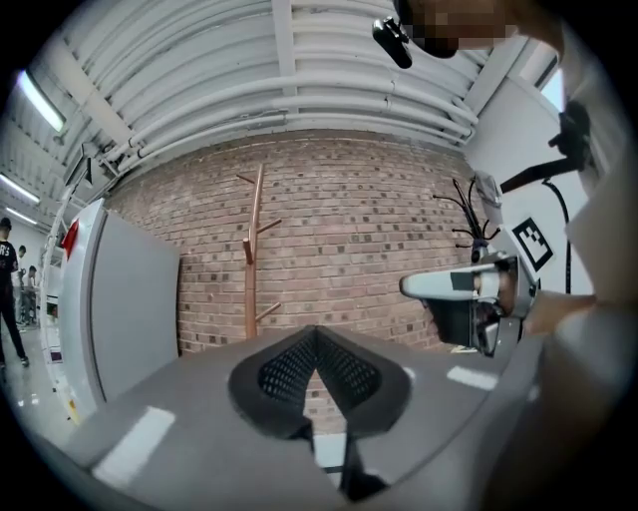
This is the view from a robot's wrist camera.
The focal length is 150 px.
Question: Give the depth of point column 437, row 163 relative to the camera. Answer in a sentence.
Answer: The z-distance from the camera to point column 437, row 163 is 107 centimetres.

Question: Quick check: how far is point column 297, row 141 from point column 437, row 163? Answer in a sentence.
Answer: Point column 437, row 163 lies at a distance from point column 297, row 141 of about 129 centimetres.

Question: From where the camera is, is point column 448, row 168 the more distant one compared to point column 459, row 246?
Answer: yes

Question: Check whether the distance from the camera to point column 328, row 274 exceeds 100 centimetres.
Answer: no

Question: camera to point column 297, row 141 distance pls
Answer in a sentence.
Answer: Seen from the camera, point column 297, row 141 lies at a depth of 105 centimetres.

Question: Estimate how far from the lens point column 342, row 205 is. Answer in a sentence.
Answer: The photo places point column 342, row 205 at a depth of 88 centimetres.

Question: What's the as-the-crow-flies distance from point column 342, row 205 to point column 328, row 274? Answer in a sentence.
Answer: From point column 342, row 205 to point column 328, row 274 it is 43 centimetres.

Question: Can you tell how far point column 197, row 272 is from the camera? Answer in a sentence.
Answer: Looking through the camera, point column 197, row 272 is about 76 centimetres away.

